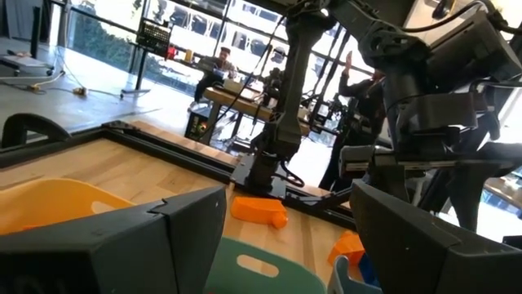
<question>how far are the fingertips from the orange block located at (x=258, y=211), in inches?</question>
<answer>Around 15.3 in to the orange block located at (x=258, y=211).</answer>
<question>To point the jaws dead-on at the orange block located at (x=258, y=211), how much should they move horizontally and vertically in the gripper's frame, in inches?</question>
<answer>The in-plane displacement from the gripper axis to the orange block located at (x=258, y=211) amounts to 0.9 in left and 8.5 in down.</answer>
